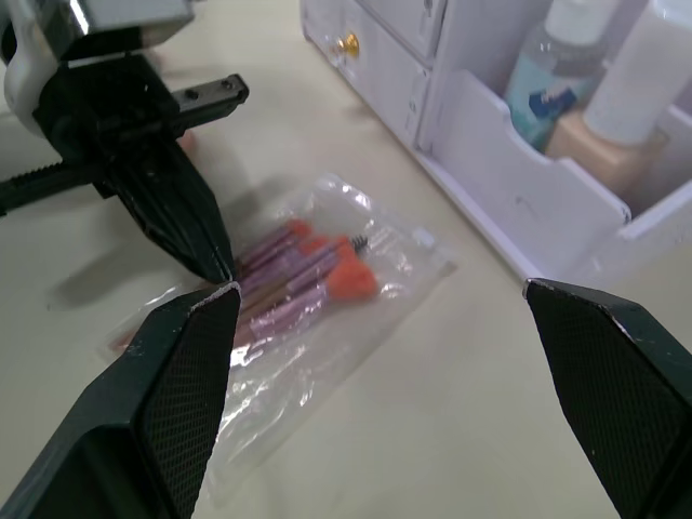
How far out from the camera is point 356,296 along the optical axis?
0.652ft

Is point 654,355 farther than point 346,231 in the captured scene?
No

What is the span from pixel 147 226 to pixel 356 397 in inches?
4.44

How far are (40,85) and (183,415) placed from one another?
0.160m

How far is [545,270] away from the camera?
0.193 m

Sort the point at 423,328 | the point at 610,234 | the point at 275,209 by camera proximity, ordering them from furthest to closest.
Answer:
the point at 275,209
the point at 423,328
the point at 610,234

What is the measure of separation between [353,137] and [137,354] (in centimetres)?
22.1

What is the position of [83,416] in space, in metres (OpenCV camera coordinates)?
(-0.036, 0.022, 0.057)

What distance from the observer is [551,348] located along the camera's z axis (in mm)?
92

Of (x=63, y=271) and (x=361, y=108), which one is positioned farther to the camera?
(x=361, y=108)

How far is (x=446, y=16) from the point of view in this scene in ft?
0.588

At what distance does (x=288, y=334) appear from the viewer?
187mm

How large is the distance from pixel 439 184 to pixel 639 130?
3.93 inches

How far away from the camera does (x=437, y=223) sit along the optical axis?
0.229 m

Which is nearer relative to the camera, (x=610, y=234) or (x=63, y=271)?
(x=610, y=234)

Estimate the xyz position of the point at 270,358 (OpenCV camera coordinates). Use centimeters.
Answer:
(-3.3, 4.3, 18.1)

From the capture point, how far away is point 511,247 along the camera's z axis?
0.206 meters

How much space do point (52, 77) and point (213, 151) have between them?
98 millimetres

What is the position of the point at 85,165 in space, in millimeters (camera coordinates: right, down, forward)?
(-108, -38, 173)

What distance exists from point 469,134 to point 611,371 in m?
0.157

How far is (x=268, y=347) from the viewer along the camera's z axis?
7.22 inches

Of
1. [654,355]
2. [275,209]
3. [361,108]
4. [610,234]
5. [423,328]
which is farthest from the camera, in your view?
[361,108]

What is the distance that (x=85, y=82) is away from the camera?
160 millimetres
